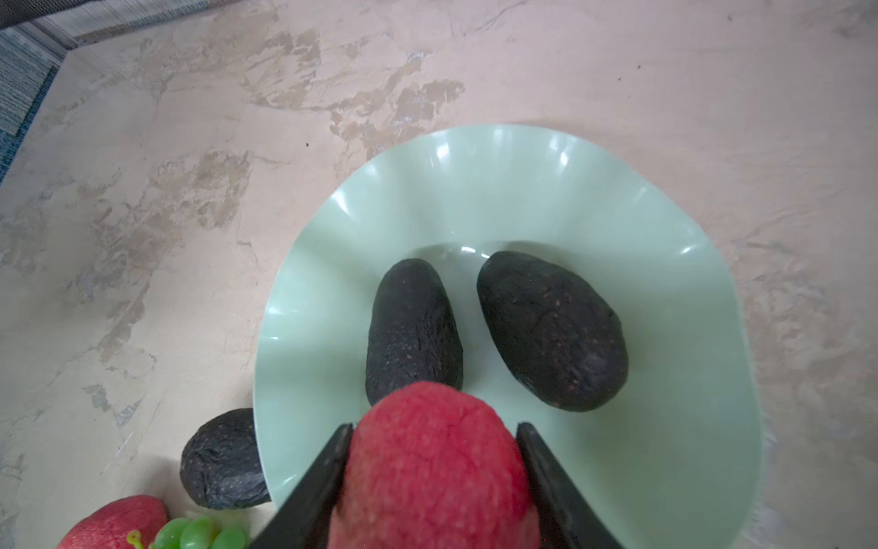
Operator: What's the avocado at pixel (553, 325)'s width, in meters?
Robot: 0.054 m
Operator: Depth of the avocado at pixel (553, 325) from the viewer, in meters?
Robot: 0.138 m
